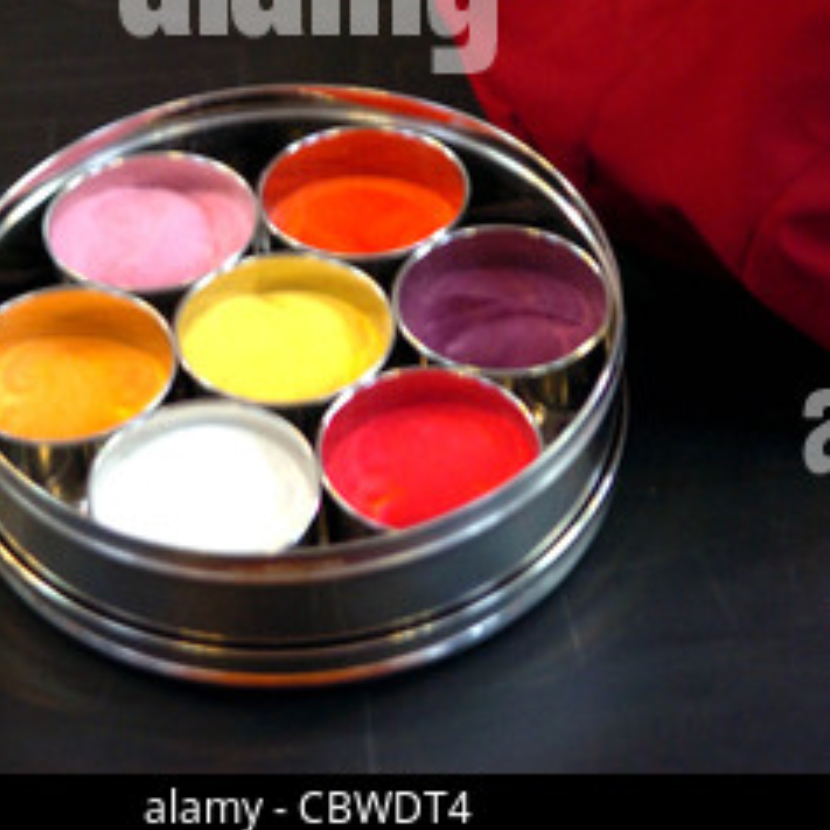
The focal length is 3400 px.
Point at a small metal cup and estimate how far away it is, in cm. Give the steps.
Pixel: (208, 481)
Edge pixels: (89, 478), (316, 481)
Apparent span = √((316 − 89)² + (481 − 478)²) = 227 px
True span ≈ 6.7 cm
Depth = focal length × true span / apparent span = 3400 × 6.7 / 227 = 100.4 cm
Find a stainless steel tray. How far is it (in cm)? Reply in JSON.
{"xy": [316, 576], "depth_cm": 95.4}
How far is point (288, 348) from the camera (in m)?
1.039
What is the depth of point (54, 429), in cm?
101.2
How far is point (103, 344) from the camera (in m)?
1.044
